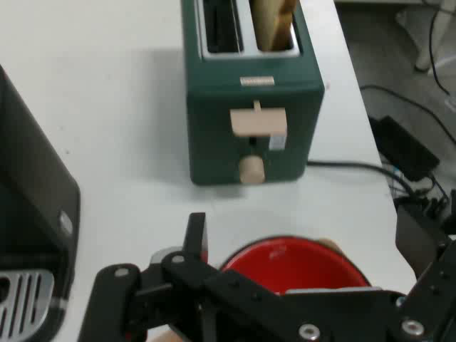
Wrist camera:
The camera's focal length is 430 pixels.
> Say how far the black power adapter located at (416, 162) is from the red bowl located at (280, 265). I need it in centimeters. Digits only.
93.4
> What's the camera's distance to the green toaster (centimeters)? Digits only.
39.2
